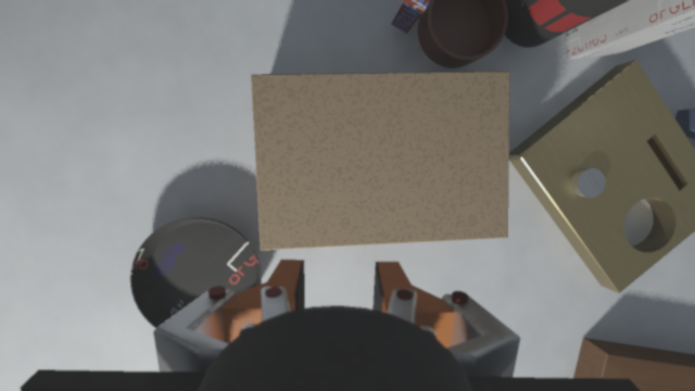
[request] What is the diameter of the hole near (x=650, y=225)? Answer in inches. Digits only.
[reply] 1.9
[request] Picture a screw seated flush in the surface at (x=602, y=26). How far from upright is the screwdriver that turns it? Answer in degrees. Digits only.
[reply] 90
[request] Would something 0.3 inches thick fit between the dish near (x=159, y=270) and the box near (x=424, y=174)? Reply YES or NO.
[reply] YES.
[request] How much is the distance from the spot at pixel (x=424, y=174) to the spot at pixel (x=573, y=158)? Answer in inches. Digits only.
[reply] 5.8
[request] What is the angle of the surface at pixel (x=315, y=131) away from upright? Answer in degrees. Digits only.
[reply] 90
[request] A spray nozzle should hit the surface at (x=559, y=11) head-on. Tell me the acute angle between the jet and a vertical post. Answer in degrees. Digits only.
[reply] 90
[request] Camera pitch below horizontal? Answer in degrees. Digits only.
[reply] 83
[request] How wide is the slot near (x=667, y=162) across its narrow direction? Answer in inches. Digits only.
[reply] 0.4
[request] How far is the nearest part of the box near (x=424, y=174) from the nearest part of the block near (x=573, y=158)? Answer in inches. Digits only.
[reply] 1.3
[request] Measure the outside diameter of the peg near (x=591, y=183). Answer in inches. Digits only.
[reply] 0.9
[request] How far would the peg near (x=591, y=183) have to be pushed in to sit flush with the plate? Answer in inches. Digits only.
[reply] 0.3
